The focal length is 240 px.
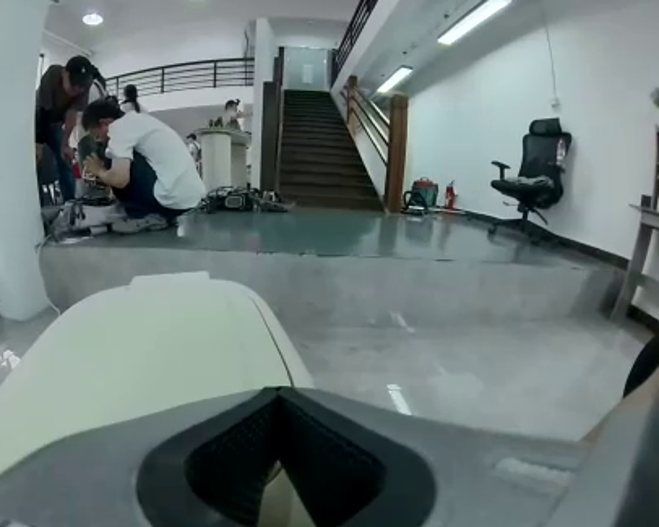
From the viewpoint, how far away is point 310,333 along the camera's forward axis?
2.940ft

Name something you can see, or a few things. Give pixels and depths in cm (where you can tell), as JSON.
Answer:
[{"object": "bin lid", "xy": [125, 360]}, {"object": "white pillar", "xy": [30, 101]}, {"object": "staircase", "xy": [320, 149], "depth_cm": 335.4}, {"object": "office chair", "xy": [531, 174]}]

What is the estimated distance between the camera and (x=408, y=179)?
4.471 m

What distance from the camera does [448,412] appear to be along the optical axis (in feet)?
1.938

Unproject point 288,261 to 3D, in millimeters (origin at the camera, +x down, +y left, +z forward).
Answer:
(-6, 144, 845)

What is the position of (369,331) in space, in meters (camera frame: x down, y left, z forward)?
(0.268, -0.161, 0.955)

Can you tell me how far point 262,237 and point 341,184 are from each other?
6.906ft

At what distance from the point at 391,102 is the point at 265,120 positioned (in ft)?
4.373

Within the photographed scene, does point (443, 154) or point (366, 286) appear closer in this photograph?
point (366, 286)

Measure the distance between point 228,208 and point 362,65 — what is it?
138.27 inches

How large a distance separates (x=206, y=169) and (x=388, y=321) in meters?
2.035

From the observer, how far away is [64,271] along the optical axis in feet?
2.209

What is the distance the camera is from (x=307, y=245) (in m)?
0.964

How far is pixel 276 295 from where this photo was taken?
87.9 cm

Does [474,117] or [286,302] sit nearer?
[286,302]

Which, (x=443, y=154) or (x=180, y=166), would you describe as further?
(x=443, y=154)

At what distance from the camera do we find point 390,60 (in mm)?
3380

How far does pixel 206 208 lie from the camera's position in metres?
1.859
